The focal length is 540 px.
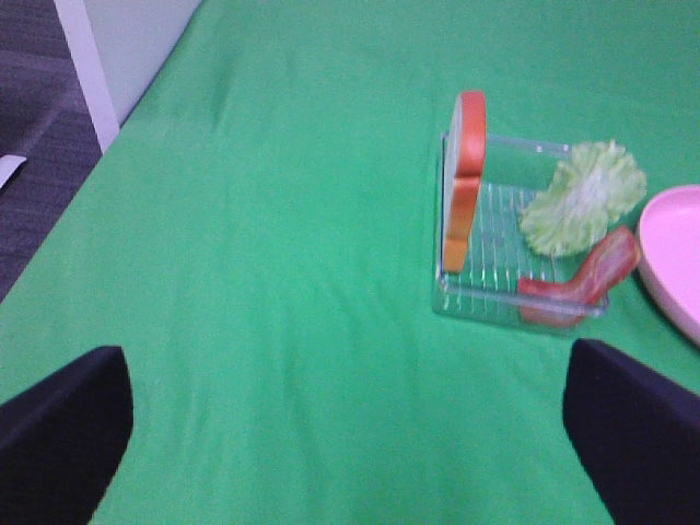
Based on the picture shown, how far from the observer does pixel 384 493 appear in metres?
0.360

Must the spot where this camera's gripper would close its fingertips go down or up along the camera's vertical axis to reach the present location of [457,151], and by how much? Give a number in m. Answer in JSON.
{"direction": "up", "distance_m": 0.099}

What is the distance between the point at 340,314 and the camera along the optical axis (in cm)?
44.8

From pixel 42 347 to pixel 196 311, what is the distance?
0.365 ft

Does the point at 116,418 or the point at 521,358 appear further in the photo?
the point at 521,358

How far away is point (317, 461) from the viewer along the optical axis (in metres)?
0.369

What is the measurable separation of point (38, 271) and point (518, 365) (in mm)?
397

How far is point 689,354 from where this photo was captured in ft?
1.502

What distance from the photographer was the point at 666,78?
75.2 centimetres

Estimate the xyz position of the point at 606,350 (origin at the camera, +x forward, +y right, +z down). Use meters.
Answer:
(0.111, 0.053, 0.023)

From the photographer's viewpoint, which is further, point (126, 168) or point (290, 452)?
point (126, 168)

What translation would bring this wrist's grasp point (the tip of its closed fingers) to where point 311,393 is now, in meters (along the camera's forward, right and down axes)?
(0.279, -0.027, 0.083)

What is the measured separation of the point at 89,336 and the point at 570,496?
0.364 metres

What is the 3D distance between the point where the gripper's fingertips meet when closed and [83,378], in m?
0.053

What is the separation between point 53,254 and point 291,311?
207mm

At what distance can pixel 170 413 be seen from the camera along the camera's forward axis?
0.380 meters

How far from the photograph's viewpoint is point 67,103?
69.25 inches

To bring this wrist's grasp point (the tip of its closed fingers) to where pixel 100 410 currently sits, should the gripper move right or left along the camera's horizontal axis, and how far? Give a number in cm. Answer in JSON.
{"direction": "left", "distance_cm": 4.8}

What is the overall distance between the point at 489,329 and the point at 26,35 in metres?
2.167

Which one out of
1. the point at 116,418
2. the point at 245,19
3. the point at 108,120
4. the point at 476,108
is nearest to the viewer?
the point at 116,418

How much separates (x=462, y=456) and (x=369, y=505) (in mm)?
75

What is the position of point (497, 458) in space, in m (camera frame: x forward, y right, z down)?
(0.383, 0.105, 0.155)

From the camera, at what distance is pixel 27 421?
0.279 feet

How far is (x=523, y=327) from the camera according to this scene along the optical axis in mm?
455

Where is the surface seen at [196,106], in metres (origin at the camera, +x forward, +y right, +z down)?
(0.608, -0.170, -0.148)

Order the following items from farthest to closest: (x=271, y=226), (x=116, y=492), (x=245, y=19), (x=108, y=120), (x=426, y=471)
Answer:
(x=245, y=19) → (x=108, y=120) → (x=271, y=226) → (x=426, y=471) → (x=116, y=492)

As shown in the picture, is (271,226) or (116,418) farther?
(271,226)
